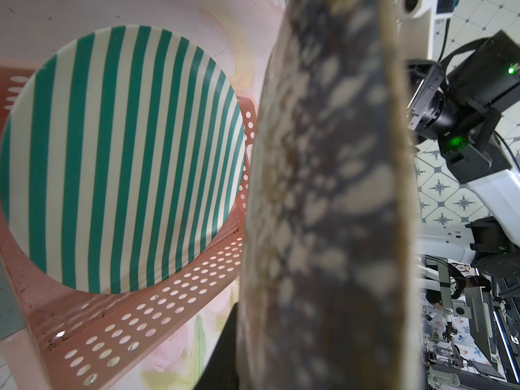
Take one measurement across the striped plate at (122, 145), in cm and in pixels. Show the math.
True span ≈ 22.0 cm
Edges: (91, 292), (150, 27)
Span in the image = sqrt((150 - 91)^2 + (292 - 27)^2) = 271 px
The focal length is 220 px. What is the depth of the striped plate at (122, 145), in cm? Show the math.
Depth = focal length * true span / span in the image = 220 * 22.0 / 271 = 17.9 cm
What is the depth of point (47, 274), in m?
0.164
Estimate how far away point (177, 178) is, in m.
0.246
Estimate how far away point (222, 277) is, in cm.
26.0
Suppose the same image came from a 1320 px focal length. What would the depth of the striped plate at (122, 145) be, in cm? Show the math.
Depth = focal length * true span / span in the image = 1320 * 22.0 / 271 = 107.2 cm
